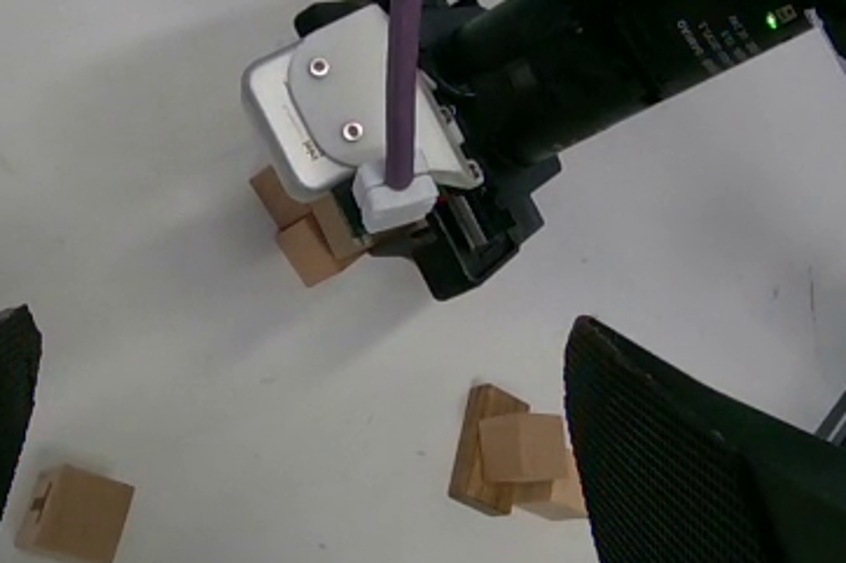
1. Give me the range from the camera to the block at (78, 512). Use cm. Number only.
33.0
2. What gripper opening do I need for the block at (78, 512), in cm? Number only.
3.4
